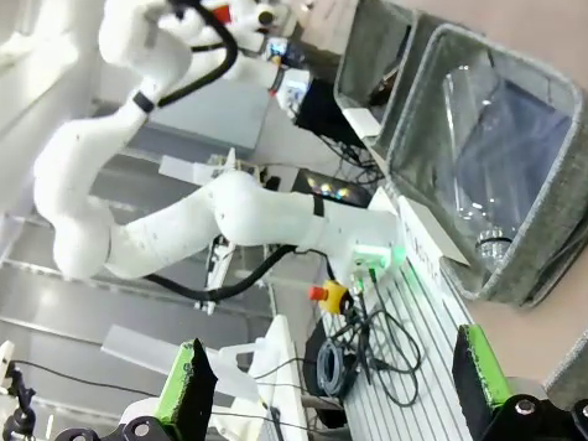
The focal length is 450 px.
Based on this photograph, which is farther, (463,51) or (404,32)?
(404,32)

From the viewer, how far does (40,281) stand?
350.8cm

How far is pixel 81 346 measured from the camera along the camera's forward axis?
333.0 cm

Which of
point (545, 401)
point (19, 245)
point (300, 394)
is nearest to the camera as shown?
point (545, 401)

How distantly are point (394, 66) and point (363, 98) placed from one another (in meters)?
0.091

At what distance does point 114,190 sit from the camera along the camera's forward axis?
15.052 ft

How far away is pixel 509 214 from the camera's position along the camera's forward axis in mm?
470

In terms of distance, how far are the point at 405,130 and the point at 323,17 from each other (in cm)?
150.6

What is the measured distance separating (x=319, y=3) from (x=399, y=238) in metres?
1.492

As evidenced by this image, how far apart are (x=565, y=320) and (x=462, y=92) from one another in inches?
12.92

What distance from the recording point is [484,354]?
0.400ft

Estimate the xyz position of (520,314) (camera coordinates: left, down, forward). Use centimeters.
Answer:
(-24.1, 9.9, 43.1)

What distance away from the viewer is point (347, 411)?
0.994m

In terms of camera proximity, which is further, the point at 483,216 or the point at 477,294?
the point at 483,216

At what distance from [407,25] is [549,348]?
64.6 cm

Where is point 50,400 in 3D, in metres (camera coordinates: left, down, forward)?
(1.907, 1.366, 2.932)

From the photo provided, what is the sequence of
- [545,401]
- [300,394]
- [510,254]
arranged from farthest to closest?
[300,394] > [510,254] > [545,401]

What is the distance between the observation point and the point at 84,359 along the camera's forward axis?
327.9cm

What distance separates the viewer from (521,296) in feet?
1.327

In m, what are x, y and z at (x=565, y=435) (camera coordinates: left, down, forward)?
(-0.067, 0.053, 0.088)

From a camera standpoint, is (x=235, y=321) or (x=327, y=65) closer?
(x=327, y=65)

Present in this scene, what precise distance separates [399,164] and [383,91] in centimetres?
24.4

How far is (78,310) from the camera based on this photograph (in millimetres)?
3512
